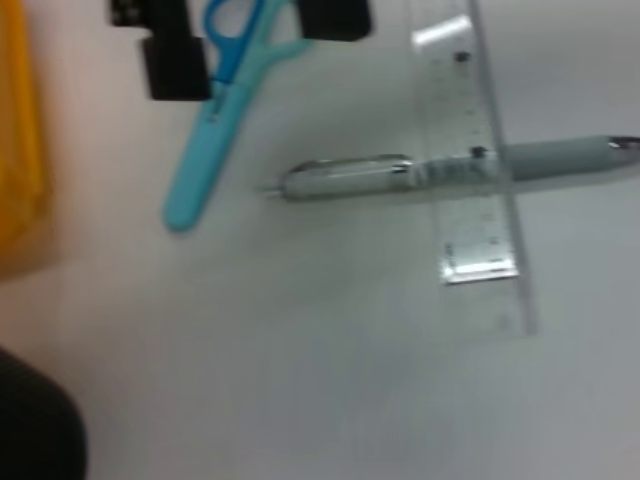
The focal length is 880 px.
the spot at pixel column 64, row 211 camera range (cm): 37.1
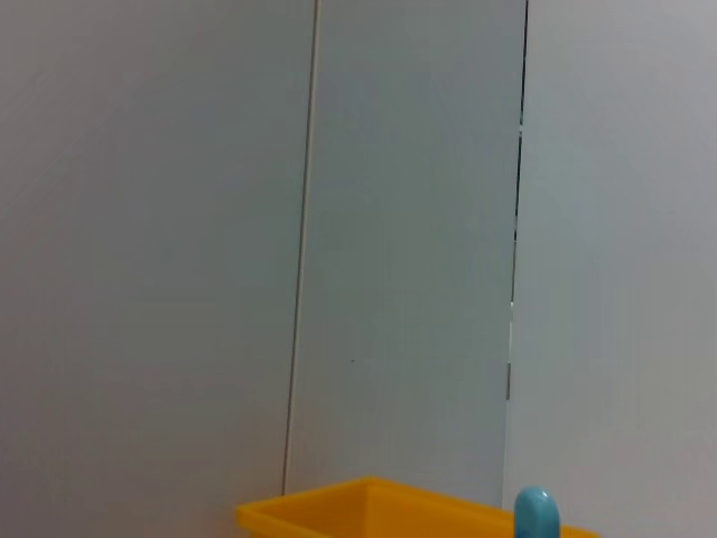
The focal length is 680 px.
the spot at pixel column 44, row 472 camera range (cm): 35.9
